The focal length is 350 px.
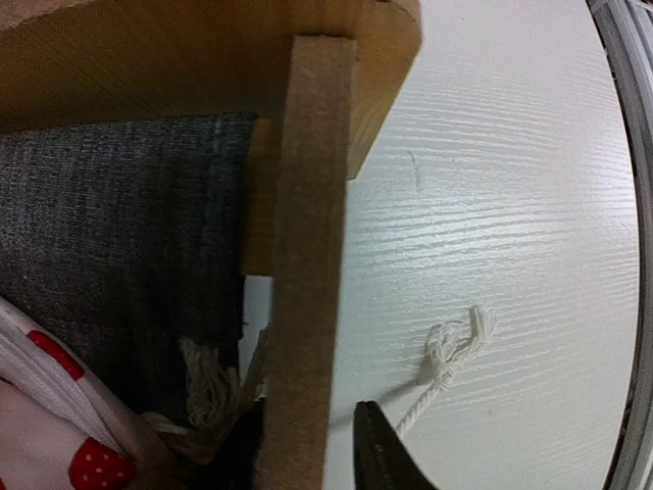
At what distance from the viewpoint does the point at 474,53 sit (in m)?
0.147

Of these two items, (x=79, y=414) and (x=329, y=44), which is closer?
(x=329, y=44)

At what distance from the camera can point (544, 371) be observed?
0.463ft

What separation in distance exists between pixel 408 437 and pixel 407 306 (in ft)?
0.208

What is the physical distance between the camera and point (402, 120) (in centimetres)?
14.5

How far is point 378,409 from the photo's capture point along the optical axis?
0.085m

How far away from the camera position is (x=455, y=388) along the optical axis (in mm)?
141

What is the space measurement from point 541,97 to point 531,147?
0.105ft

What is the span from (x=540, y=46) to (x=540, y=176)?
0.262 ft

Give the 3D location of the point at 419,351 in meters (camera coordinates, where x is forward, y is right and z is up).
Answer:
(0.141, 0.045, -0.049)

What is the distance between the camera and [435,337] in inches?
5.57

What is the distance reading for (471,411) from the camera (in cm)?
14.0

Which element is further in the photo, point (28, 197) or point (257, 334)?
point (257, 334)

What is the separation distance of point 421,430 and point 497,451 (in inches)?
1.93

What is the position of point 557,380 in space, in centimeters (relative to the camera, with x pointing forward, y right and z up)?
(14.1, 12.6, -7.4)

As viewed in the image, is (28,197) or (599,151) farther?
(599,151)

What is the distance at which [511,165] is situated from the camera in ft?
0.475
